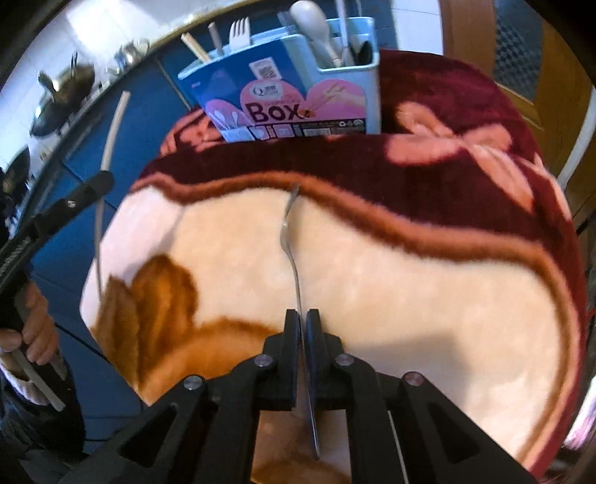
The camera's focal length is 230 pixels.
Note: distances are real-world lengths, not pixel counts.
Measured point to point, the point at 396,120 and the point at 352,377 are 24.8 centimetres apart.
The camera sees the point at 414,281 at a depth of 12.0 centimetres.
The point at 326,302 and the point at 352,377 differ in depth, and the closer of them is the point at 352,377.
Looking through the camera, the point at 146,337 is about 16.2 centimetres away.
